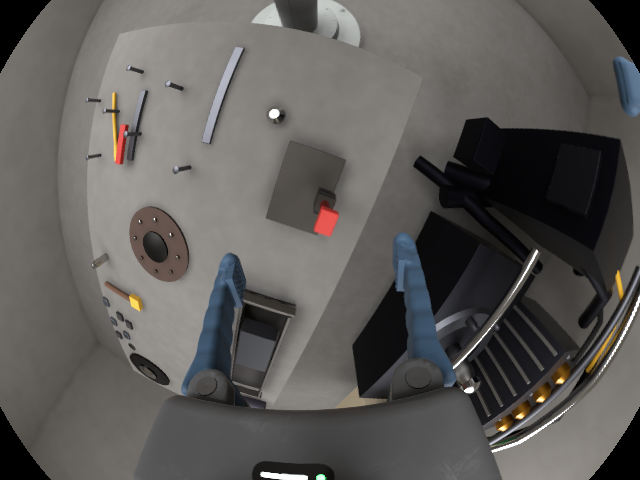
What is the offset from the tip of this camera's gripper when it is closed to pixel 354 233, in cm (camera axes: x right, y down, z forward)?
(7.7, -3.0, 28.4)

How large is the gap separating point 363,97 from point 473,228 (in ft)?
3.742

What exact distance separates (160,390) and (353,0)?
4064mm

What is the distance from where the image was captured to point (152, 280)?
1.697 feet

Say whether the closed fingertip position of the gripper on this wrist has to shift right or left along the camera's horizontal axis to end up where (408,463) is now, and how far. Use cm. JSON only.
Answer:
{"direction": "right", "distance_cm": 2.3}

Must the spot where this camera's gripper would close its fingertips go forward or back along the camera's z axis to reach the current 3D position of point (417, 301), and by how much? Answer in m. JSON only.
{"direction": "back", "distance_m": 0.079}

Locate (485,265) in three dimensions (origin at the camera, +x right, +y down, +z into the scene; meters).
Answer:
(0.632, 0.097, 0.659)

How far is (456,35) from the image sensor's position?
0.641 metres

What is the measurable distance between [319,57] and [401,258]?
41.2cm

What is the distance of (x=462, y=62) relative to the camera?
2.338ft

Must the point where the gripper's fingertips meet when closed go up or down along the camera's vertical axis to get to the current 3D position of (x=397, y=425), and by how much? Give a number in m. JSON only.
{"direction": "down", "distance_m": 0.029}

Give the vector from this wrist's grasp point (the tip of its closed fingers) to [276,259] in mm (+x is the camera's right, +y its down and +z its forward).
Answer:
(-95, 28, 308)

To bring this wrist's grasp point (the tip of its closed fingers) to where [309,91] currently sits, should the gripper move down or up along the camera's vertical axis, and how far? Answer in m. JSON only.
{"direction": "up", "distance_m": 0.299}

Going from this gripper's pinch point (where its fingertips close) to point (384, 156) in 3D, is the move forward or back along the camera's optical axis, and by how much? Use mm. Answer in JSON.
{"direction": "forward", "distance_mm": 220}

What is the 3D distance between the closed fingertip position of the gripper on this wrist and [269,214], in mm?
270

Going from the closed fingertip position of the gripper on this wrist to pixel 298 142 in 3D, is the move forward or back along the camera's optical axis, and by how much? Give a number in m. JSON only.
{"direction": "forward", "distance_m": 0.211}

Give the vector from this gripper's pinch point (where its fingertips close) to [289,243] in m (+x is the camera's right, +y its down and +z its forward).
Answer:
(-0.063, -0.009, 0.293)

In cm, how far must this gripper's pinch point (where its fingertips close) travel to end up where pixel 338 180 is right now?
27.8

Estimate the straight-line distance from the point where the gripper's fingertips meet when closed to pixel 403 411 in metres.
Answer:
0.141

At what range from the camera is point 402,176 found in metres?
0.986
